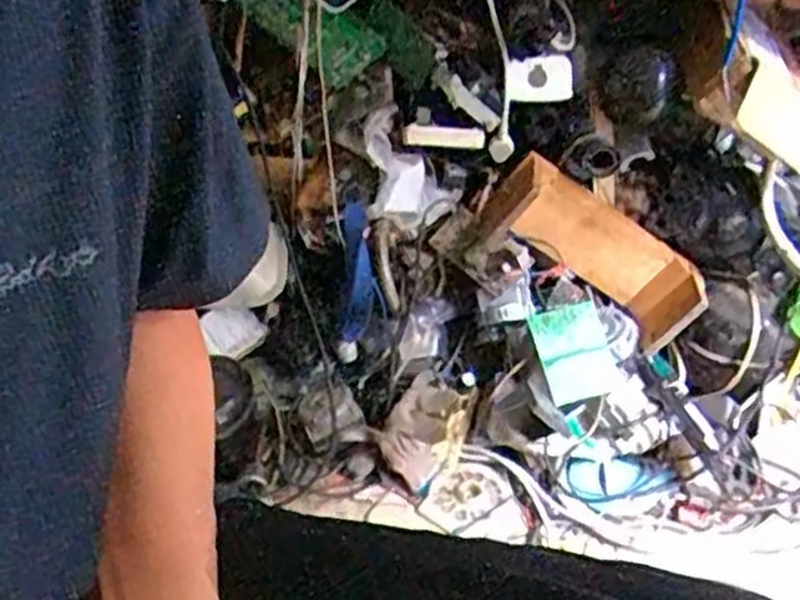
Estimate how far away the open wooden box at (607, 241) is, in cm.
114.0
